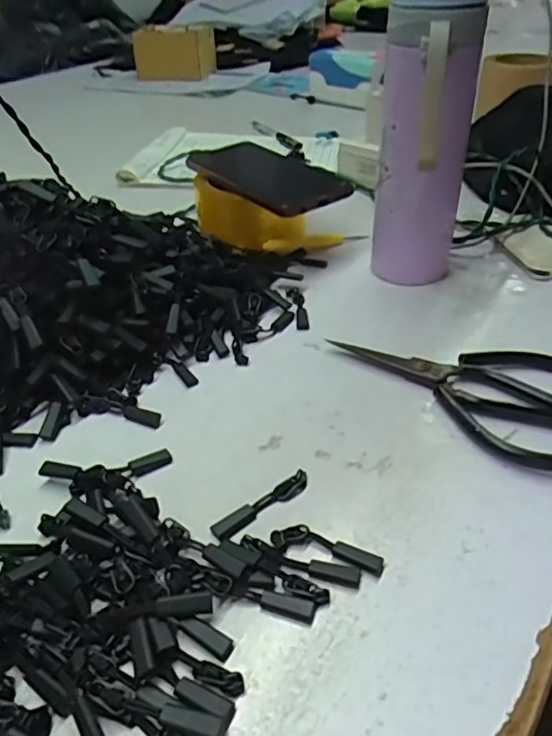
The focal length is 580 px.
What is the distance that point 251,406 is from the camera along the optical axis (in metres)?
0.37

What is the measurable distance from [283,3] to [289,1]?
0.02 meters

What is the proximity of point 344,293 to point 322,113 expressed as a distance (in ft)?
1.76

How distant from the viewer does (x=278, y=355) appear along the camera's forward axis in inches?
16.20

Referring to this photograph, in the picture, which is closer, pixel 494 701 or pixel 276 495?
pixel 494 701

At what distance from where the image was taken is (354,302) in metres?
0.46

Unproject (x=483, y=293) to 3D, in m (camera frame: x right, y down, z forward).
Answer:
(0.165, -0.059, 0.462)

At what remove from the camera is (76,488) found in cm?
31.1

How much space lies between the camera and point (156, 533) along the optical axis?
0.28 m

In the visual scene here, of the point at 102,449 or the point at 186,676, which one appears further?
the point at 102,449

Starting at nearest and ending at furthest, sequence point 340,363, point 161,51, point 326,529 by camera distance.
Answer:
point 326,529 < point 340,363 < point 161,51

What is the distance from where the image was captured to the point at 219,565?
0.27m

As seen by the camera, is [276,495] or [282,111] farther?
[282,111]

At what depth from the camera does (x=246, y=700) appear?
230mm

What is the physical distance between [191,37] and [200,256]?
30.52 inches

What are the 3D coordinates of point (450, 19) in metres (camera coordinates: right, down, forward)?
(0.103, -0.205, 0.342)

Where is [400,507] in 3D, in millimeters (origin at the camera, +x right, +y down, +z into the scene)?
(65, 72, 302)

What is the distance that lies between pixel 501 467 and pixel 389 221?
220 mm

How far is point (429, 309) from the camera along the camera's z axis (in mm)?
448

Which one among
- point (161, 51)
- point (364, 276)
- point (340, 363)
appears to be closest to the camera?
point (340, 363)

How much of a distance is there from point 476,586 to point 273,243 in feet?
1.11

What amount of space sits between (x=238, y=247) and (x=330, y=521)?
29.8 cm

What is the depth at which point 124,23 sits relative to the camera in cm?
225.0
